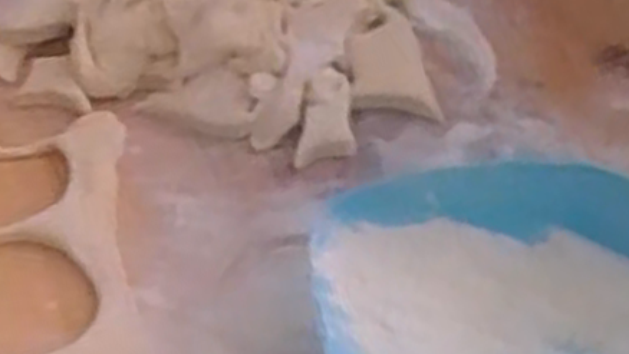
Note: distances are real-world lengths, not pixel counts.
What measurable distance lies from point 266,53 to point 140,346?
18.2 cm

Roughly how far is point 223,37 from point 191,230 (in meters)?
0.11

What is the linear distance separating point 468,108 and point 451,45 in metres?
0.05

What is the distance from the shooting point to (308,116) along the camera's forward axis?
0.62 metres

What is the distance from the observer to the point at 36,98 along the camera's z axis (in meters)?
0.65

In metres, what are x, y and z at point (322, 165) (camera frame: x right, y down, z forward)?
(0.004, -0.006, 0.616)

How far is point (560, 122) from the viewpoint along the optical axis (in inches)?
25.06

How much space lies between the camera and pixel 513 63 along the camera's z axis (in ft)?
2.17

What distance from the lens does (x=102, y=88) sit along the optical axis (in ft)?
2.14

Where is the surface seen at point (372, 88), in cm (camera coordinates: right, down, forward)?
(3.3, -5.0, 64.4)

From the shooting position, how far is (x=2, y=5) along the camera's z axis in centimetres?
69.6

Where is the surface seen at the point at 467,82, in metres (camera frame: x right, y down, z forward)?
(0.088, -0.054, 0.656)

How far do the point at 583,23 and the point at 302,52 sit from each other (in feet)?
0.57

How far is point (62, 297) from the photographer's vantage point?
0.56 meters

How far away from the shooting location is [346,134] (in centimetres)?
62.3

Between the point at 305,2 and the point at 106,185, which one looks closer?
the point at 106,185

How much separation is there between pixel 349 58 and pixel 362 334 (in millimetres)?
213

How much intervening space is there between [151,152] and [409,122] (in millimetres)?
146

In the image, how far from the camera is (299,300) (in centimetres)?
55.8
